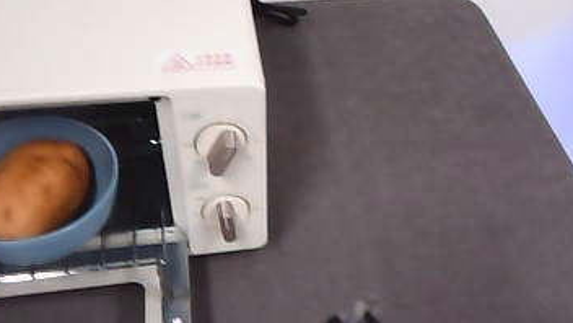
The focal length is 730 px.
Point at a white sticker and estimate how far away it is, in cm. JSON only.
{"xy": [174, 62], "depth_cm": 49.4}
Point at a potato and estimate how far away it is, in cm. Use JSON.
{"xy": [34, 188], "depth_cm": 49.4}
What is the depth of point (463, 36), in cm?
89.9
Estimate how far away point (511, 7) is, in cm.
101.9
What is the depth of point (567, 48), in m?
1.11
